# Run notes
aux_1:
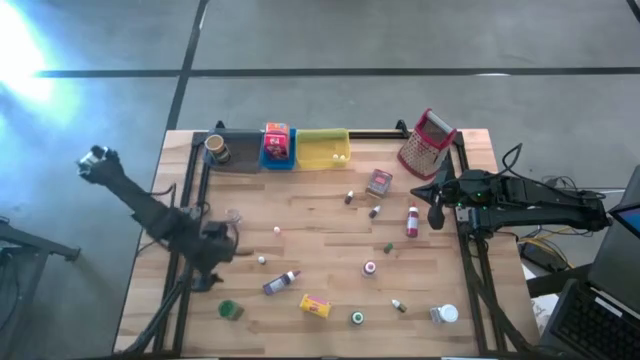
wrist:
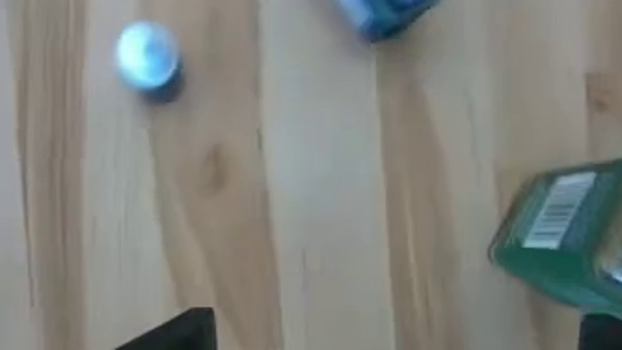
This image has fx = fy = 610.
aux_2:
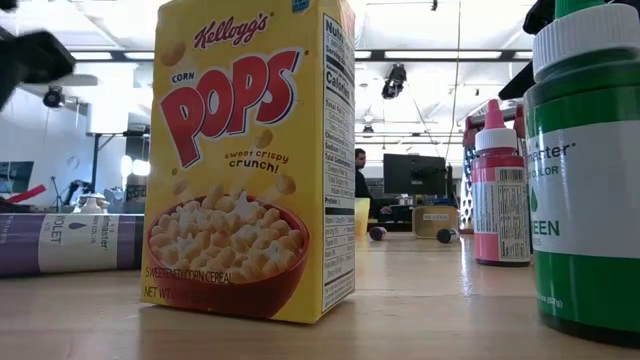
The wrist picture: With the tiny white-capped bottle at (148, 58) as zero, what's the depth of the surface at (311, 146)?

0.042 meters.

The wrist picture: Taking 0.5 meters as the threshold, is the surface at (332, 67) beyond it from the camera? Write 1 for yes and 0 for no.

0

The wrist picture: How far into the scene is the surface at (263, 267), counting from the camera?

0.229 meters.

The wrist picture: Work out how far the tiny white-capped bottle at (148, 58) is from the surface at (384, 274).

0.117 meters.

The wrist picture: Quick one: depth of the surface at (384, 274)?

0.235 meters.

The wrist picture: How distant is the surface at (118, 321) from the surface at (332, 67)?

0.125 meters.

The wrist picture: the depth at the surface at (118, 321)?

0.220 meters.

